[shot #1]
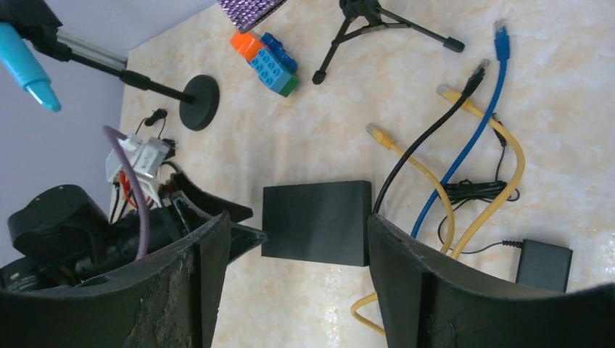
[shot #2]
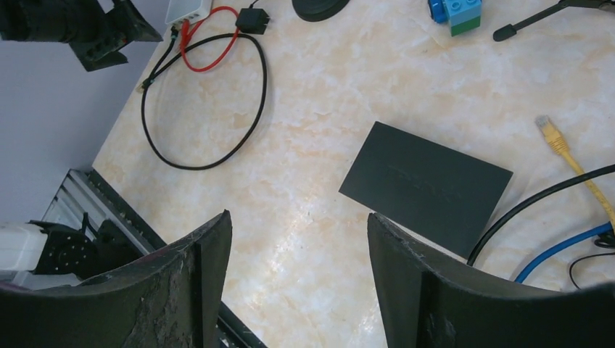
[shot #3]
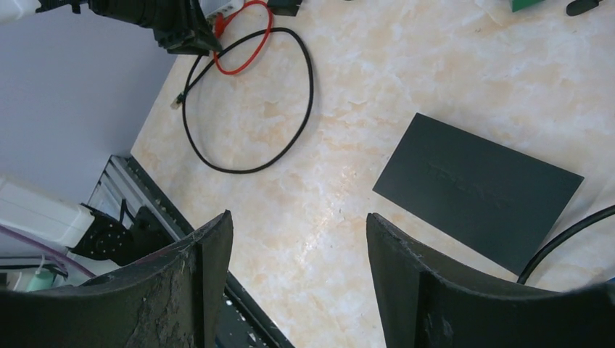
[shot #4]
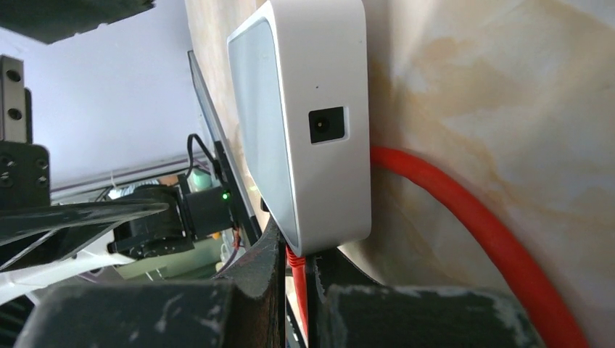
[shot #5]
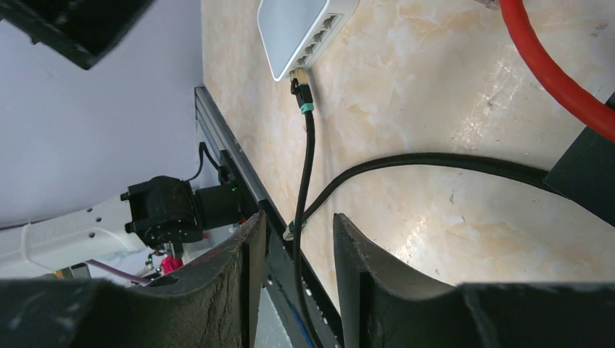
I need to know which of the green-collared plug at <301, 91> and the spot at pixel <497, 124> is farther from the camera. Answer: the green-collared plug at <301, 91>
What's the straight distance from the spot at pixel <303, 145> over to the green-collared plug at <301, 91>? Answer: ~0.059 meters
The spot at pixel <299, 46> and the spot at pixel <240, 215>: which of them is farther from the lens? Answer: the spot at pixel <240, 215>
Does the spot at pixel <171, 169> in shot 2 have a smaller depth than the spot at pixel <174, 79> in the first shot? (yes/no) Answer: yes
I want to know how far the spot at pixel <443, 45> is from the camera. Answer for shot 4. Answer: ~0.065 meters
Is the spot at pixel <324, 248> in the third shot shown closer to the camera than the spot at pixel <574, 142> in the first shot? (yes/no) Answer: no
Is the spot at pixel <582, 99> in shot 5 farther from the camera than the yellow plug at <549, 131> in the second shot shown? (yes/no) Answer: no
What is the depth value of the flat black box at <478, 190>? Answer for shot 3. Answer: ~0.297 meters
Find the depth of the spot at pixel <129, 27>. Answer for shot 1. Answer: ~0.732 meters
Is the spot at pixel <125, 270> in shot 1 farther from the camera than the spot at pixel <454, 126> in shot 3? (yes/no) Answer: no
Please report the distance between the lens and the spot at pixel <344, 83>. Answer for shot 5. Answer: ~0.220 meters
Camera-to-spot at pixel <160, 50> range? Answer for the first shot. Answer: ~0.741 meters
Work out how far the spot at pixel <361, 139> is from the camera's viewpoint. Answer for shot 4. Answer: ~0.082 meters
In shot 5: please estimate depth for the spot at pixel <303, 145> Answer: ~0.290 meters
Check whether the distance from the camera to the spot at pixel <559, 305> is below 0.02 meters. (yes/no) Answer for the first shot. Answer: no
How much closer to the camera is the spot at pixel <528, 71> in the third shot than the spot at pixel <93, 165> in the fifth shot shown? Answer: 0.338 meters
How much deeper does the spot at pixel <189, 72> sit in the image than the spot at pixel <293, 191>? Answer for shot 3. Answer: ~0.195 meters
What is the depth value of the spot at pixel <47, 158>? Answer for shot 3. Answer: ~0.652 meters
